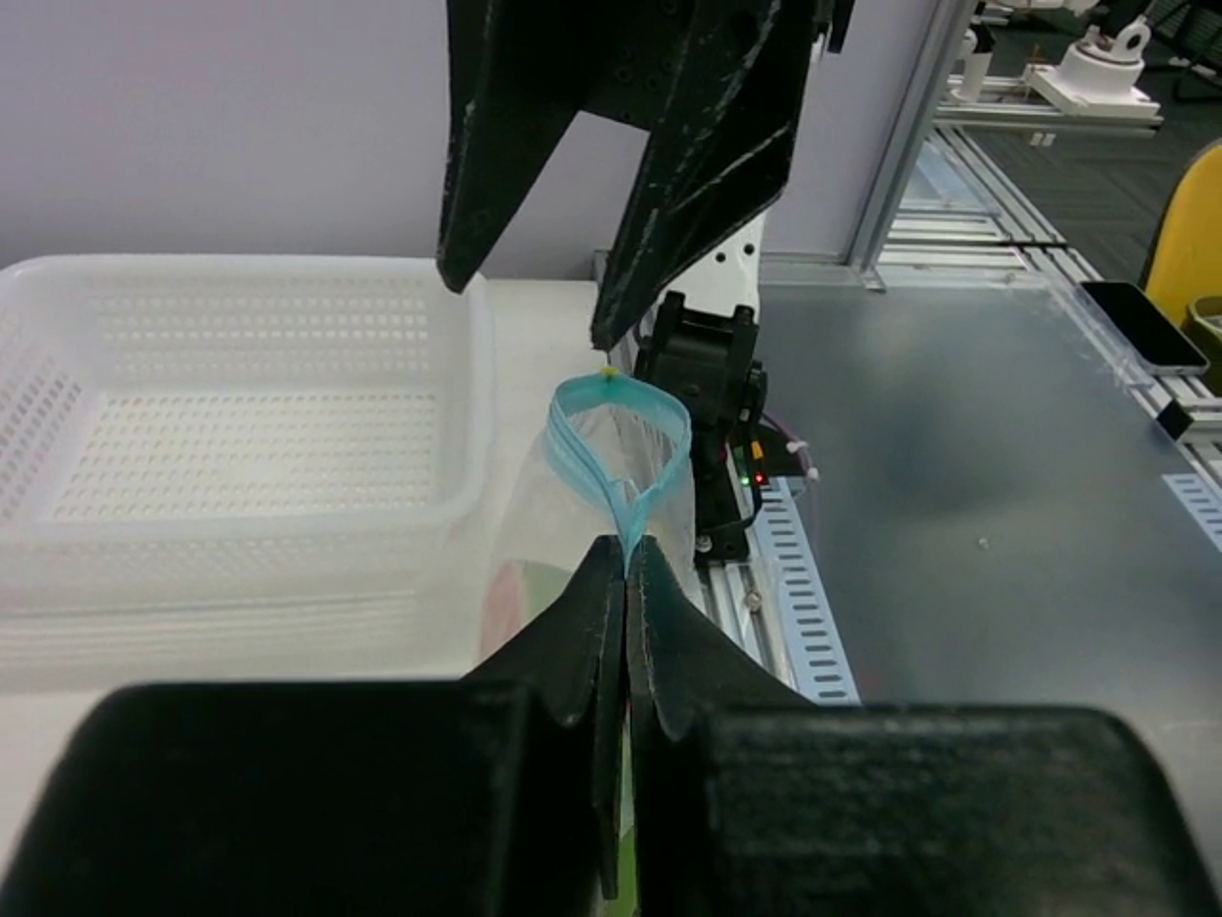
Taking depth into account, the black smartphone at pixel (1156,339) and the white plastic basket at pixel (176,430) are 932 millimeters apart.
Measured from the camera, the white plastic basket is 573 millimeters away.
